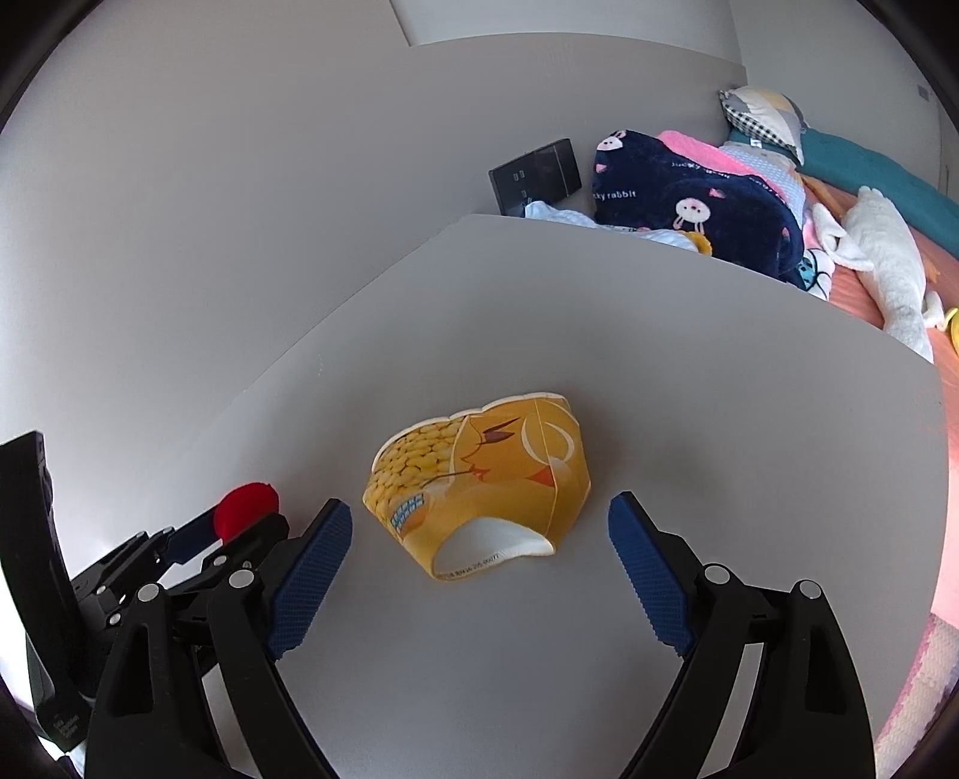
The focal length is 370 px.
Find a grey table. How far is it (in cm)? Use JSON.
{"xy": [660, 336], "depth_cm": 19.3}
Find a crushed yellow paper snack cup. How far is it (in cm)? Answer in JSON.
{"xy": [480, 486], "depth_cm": 11.7}
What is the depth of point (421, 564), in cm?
11.0
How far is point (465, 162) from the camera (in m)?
0.350
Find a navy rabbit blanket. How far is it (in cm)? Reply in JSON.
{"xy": [678, 192], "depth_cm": 35.0}
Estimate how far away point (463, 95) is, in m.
0.301
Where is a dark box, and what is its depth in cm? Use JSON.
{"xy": [537, 174], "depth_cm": 41.7}
